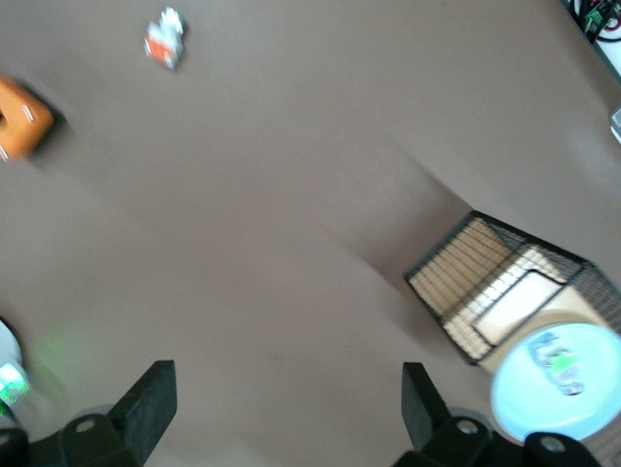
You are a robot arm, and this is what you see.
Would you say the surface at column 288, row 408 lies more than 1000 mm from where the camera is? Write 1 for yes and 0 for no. 0
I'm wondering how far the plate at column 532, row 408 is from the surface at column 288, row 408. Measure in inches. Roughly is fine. 15 in.
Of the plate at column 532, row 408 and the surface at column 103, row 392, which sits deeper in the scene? The surface at column 103, row 392.
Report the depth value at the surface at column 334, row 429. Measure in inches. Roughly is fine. 28 in.
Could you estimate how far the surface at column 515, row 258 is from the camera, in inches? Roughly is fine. 18 in.
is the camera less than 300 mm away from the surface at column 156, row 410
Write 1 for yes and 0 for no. 1
